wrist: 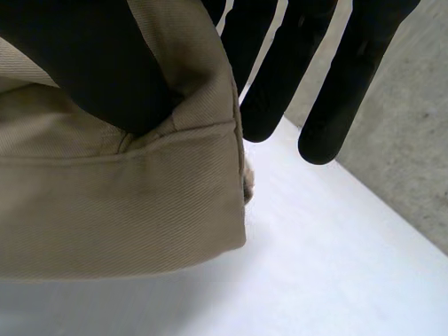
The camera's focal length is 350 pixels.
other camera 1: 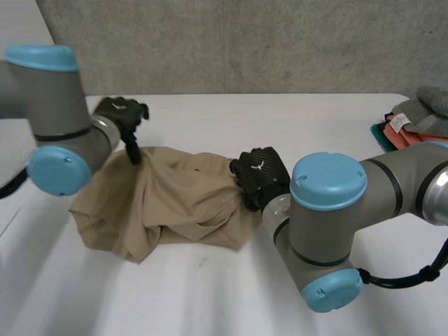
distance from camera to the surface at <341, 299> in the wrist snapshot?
283 millimeters
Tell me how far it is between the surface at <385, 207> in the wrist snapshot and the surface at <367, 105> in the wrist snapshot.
177 millimeters
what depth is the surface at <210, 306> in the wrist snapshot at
201 millimeters
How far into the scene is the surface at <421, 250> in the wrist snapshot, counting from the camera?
522 millimeters
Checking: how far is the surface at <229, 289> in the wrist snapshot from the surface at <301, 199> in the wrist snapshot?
198 millimeters
